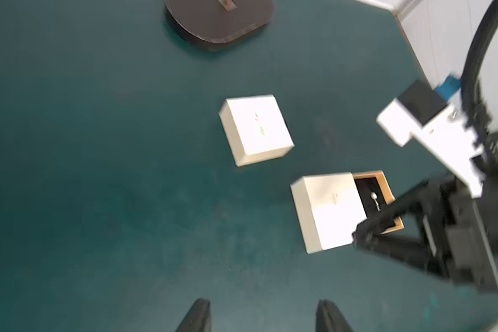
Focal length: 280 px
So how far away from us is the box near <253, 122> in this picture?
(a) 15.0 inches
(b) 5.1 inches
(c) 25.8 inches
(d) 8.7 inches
a
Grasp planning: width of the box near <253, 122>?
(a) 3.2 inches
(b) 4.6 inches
a
